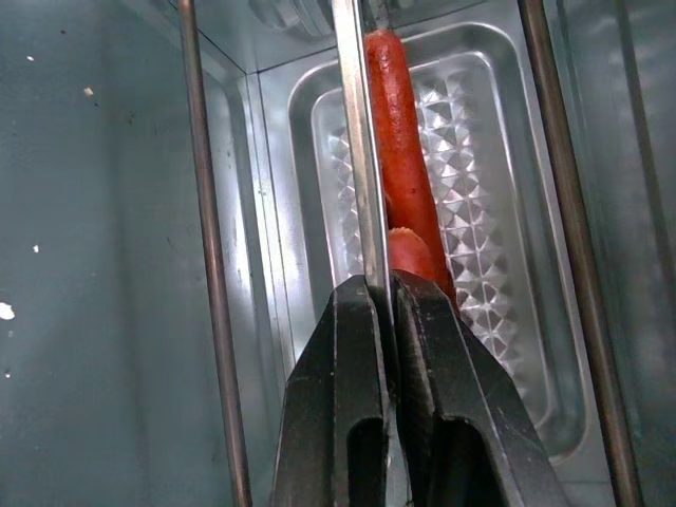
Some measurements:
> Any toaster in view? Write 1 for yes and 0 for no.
0
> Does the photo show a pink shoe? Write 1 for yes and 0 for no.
0
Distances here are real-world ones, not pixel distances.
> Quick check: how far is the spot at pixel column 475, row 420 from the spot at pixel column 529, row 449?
0.3 inches
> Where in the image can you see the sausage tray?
column 475, row 158
